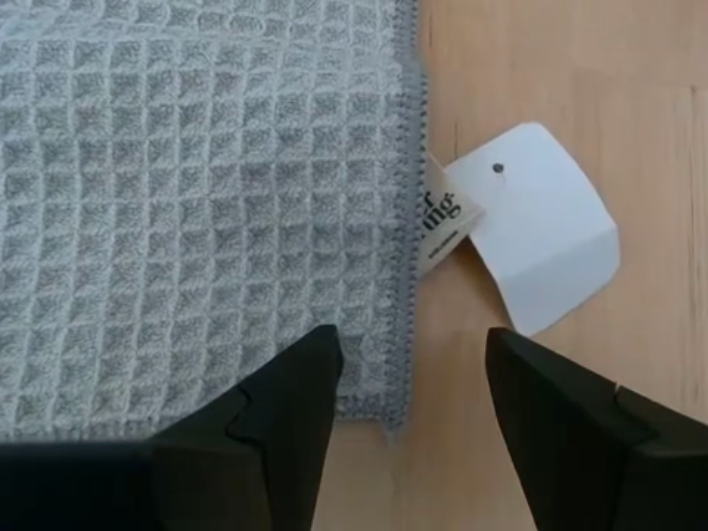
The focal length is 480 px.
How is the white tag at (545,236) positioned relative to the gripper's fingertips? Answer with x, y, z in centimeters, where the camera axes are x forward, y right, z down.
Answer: (1.0, 3.4, -2.7)
